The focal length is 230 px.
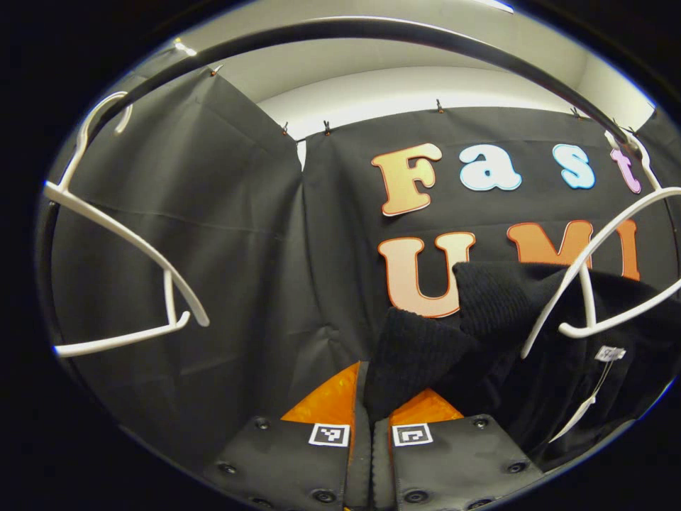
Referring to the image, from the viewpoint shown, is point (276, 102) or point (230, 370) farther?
point (276, 102)

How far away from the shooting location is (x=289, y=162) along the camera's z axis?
0.951 meters

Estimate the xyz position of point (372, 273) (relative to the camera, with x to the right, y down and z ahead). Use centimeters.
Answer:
(11.9, 7.7, 83.6)

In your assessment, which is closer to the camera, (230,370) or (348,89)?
(230,370)

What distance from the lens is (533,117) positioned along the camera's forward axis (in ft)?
1.814

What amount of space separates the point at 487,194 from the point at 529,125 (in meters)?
0.508

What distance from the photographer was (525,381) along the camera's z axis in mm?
115

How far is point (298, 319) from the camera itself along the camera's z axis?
79.3 centimetres

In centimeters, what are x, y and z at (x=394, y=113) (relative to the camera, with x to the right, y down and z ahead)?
(23.1, -79.1, 89.0)

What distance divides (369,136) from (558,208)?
0.874 m

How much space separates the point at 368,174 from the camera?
87.0 cm

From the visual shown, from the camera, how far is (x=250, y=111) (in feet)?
2.219

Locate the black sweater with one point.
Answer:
(486,312)

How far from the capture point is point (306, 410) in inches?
2.95

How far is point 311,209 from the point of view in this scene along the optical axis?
951 millimetres

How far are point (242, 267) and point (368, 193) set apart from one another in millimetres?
557

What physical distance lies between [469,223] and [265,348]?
0.813 metres
